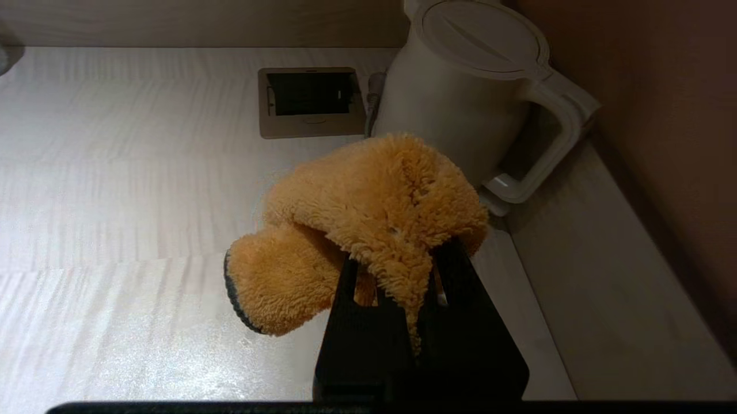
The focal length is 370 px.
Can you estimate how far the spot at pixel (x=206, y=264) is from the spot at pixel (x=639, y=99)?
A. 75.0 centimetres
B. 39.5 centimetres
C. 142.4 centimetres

B. 39.5 centimetres

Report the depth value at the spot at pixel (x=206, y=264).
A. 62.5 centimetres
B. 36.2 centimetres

B. 36.2 centimetres

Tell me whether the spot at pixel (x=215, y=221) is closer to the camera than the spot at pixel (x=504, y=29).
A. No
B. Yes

A. No

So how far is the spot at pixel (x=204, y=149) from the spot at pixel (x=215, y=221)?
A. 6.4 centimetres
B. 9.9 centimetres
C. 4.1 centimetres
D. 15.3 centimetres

B. 9.9 centimetres

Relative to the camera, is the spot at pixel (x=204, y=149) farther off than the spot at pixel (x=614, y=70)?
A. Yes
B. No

A. Yes

